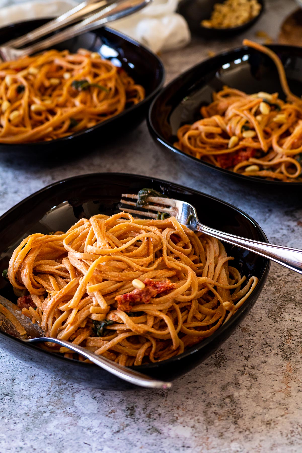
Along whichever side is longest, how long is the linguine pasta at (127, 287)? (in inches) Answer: Approx. 6.8 in.
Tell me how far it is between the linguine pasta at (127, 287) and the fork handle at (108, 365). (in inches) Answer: Approx. 3.0 in.
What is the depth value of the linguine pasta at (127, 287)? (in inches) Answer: Approx. 18.5 in.
